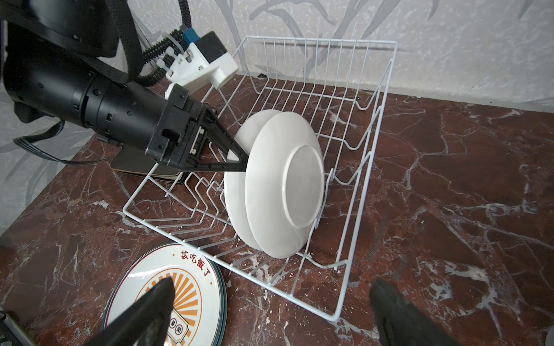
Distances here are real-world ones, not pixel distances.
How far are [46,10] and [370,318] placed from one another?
44.4cm

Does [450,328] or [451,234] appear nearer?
[450,328]

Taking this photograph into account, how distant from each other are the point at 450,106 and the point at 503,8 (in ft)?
0.499

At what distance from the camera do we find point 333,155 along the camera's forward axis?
425 mm

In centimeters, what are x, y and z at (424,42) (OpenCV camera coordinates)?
(30.1, -25.1, 42.2)

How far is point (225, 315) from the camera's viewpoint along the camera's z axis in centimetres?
29.5

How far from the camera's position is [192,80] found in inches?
8.38

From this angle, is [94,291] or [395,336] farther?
[94,291]

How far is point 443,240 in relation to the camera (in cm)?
32.3

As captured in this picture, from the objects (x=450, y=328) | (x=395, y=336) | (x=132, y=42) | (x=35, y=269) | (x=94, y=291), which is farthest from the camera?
(x=35, y=269)

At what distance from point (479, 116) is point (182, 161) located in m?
0.558

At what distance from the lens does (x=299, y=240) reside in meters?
0.289

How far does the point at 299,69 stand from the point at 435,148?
0.374 metres

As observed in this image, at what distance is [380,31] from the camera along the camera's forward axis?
1.423 ft

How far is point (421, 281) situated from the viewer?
0.302m

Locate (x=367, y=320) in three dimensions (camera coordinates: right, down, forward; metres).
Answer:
(0.130, 0.199, 0.289)

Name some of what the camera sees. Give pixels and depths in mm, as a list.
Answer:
- prongs [197, 187]: 438 mm

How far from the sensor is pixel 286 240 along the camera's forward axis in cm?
26.5
